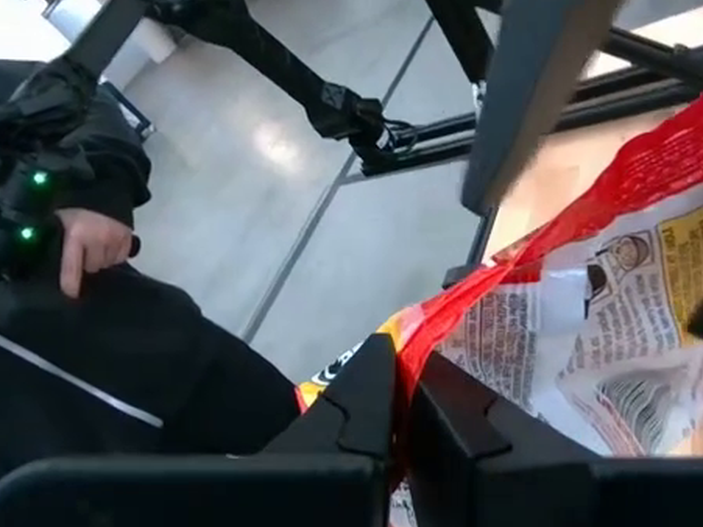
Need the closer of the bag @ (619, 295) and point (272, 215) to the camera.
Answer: The bag @ (619, 295).
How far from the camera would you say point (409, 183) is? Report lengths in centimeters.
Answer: Approximately 251.4 centimeters.
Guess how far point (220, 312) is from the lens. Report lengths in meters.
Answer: Approximately 2.816 meters.
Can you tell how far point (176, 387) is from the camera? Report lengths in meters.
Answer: Approximately 0.729 meters.
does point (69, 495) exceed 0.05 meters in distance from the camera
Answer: No.
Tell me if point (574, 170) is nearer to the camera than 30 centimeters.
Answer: No.
